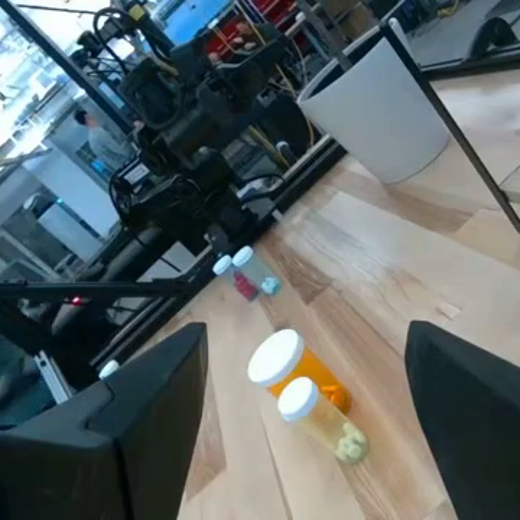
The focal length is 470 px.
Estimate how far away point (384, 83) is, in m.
0.463
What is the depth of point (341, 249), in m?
0.513
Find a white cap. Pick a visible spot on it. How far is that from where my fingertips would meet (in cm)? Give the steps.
Where the fingertips would meet: pixel (310, 342), depth ~ 10.9 cm
White cap: pixel (278, 354), depth ~ 31.0 cm
Ahead = object depth - fingertip depth = 31.0 - 10.9 = 20.1 cm
Right of the fingertips ~ -0.2 cm
Down from the fingertips ~ 4.2 cm
Total distance = sqrt(ahead**2 + right**2 + down**2) = sqrt(20.1**2 + (-0.2)**2 + 4.2**2) = 20.5 cm
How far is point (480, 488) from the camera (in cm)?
7.6
